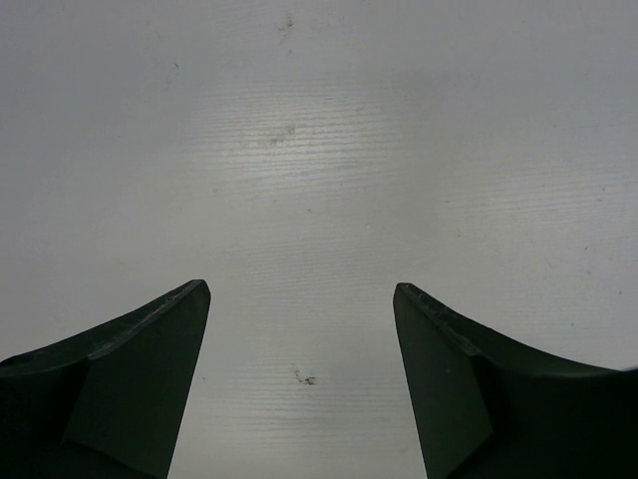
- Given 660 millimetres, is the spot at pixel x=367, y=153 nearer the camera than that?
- yes
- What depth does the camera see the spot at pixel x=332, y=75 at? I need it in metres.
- 0.293 metres
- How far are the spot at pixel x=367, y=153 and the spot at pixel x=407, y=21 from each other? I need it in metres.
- 0.102 metres
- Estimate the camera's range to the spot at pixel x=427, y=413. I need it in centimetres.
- 10.9 centimetres
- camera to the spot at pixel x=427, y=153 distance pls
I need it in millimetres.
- 286 millimetres
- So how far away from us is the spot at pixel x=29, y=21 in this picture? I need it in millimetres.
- 320 millimetres
